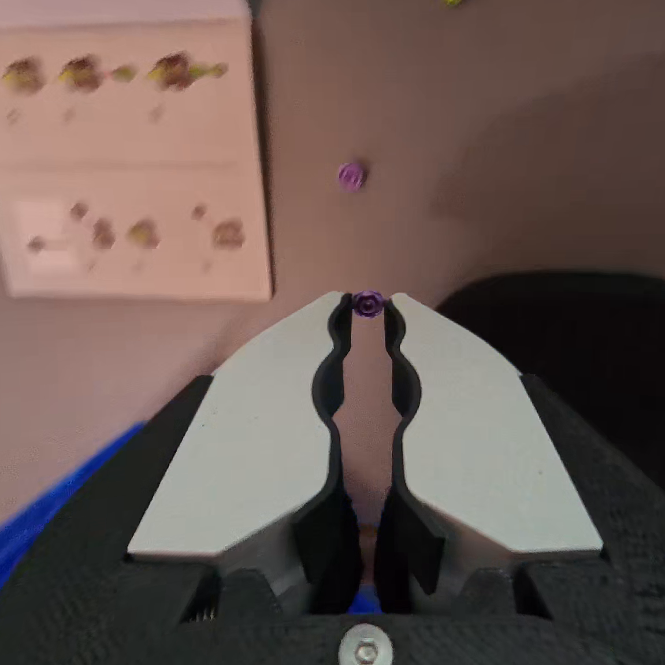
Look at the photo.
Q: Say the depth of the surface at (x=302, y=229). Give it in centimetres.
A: 19.0
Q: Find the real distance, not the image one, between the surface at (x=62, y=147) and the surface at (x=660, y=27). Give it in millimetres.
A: 223
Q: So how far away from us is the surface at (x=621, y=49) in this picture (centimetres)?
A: 14.9
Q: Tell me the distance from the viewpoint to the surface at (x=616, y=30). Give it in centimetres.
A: 14.8
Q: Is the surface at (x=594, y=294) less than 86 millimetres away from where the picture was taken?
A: No
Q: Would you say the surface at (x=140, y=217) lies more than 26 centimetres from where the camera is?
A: No
